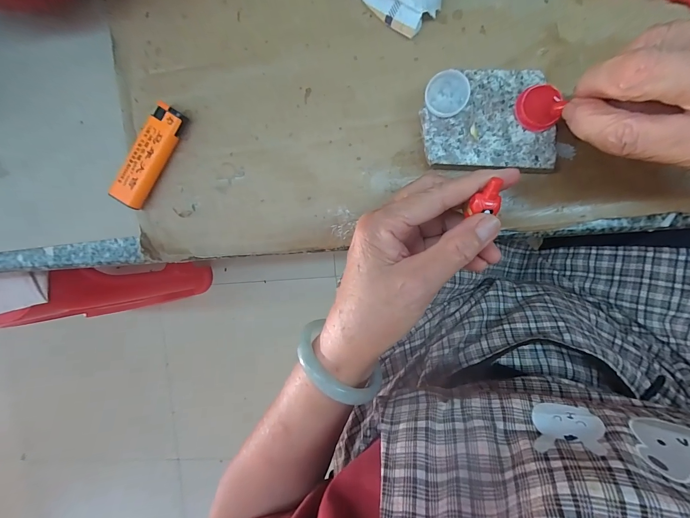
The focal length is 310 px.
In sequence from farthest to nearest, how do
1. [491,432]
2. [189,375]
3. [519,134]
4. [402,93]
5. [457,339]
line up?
[189,375] > [457,339] > [402,93] > [519,134] > [491,432]

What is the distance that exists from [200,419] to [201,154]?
1.425 metres

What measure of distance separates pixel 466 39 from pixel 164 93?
0.224 metres

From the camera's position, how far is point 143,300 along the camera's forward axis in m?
0.904

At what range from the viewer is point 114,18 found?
242 millimetres

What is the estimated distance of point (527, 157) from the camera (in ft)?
0.667

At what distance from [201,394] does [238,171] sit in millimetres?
1456

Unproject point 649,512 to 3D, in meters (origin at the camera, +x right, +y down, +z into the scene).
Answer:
(0.118, 0.098, 0.121)

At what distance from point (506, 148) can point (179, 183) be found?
0.237 metres

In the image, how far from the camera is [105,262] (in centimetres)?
26.8

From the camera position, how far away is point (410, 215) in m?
0.175

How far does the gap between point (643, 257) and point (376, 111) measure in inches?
12.51

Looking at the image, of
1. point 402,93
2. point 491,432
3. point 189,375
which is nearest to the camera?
point 491,432

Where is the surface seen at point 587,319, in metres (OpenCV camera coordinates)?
(0.239, 0.060, 0.310)

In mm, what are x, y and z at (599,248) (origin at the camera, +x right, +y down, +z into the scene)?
(286, -12, 353)

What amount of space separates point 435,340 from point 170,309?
134.0 centimetres

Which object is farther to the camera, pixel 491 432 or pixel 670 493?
pixel 491 432

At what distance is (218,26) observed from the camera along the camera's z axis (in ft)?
0.768

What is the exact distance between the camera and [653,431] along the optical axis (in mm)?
158

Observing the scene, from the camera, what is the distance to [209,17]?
23.5 centimetres

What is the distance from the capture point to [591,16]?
0.687 ft

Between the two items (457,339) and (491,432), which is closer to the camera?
(491,432)

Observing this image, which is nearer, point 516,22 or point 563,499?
point 563,499
